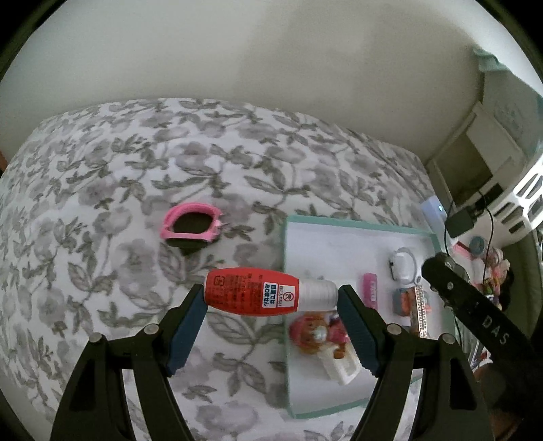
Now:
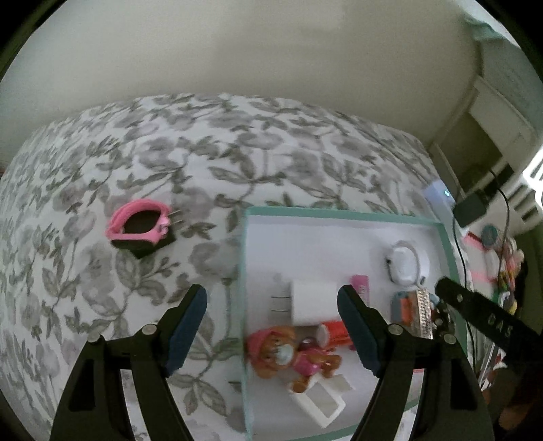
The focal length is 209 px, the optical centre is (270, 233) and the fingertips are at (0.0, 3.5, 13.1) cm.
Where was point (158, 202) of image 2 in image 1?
[210, 206]
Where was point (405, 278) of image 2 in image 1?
[405, 277]
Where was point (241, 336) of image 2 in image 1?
[281, 322]
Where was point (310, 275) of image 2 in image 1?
[333, 272]
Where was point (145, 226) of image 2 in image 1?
[195, 227]
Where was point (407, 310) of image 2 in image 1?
[407, 302]
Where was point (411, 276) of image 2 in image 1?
[409, 276]
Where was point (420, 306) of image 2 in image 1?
[417, 299]
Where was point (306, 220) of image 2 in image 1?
[329, 227]
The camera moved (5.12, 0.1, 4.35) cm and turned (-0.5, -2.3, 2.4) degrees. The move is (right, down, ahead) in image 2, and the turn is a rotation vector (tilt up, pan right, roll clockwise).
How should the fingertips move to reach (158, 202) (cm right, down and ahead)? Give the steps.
Match in image 1: (210, 206)
Lens distortion: too large to triangulate
Estimated depth: about 18.5 cm
Right of the camera: about -11.1 cm
Down from the camera: about -3.0 cm
From the fingertips = (right, down, depth) - fingertips = (-11.1, -3.0, 18.5) - (0.0, 3.5, 13.1) = (-11.1, -6.5, 5.4) cm
Between the fingers? no
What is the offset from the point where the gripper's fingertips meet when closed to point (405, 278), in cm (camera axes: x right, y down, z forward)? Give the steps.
Match in image 1: (405, 277)
Lens distortion: too large to triangulate
Estimated depth: about 20.2 cm
Right of the camera: about 15.7 cm
Down from the camera: about 5.3 cm
From the fingertips = (right, down, depth) - fingertips = (15.7, 5.3, 20.2) - (0.0, 3.5, 13.1) = (15.7, 1.8, 7.1) cm
Between the fingers? no
